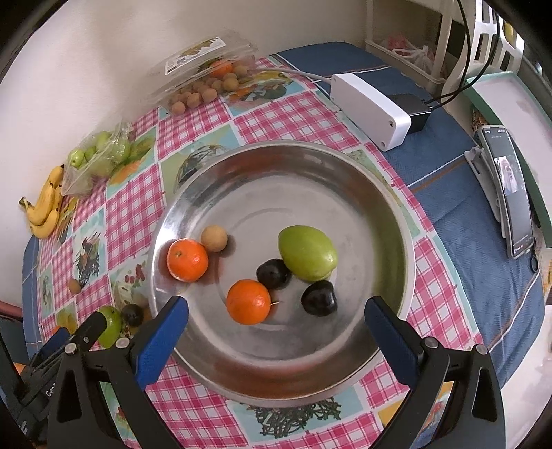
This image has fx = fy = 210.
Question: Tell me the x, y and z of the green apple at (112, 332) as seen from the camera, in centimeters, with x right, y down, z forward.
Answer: (-19.0, 11.1, 17.4)

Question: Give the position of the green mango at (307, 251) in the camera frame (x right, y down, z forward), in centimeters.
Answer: (2.4, 1.0, 15.3)

